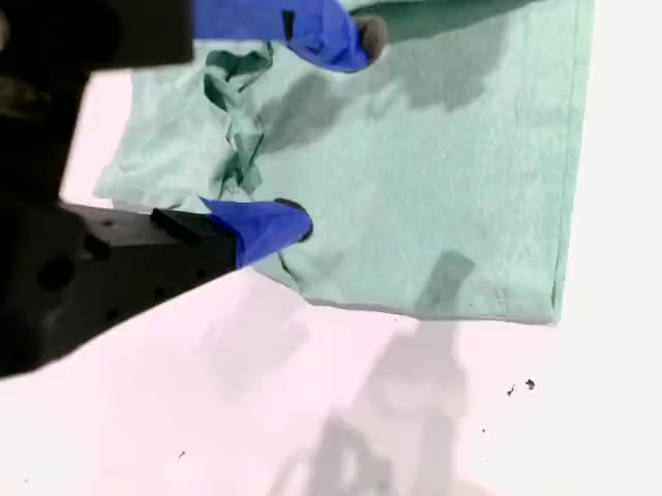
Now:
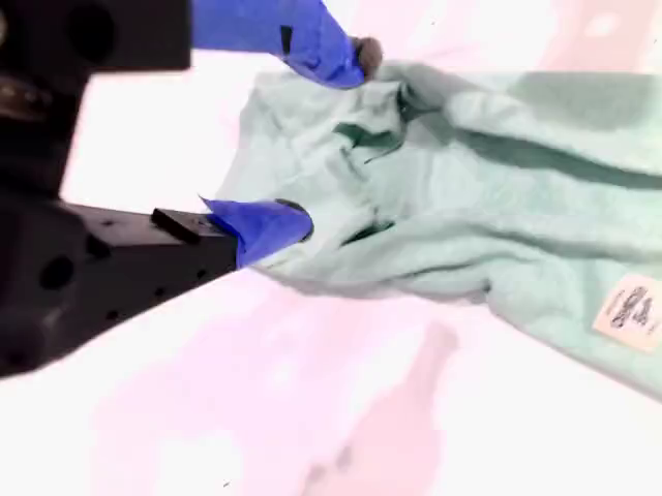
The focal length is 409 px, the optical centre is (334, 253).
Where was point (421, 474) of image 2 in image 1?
[352, 422]
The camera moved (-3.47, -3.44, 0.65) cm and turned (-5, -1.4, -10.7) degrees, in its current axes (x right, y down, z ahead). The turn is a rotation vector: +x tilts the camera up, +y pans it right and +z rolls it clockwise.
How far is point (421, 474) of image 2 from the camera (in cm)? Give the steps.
Match in image 1: (352, 422)
Lens distortion: small
With the camera's turn undone = (352, 422) rotated by (5, 1.4, 10.7) degrees = (334, 383)
Shift in y = 383 − 474 = -91 px
Pixels from centre = 383 − 253 = 130 px
Depth = (focal length × move down − pixels from centre × move ahead) ÷ shift = (409 × (-3.44) − 130 × 0.65) ÷ (-91) = (-1406.96 − 84.5) ÷ (-91) = -1491.46 ÷ (-91) = 16.4 cm
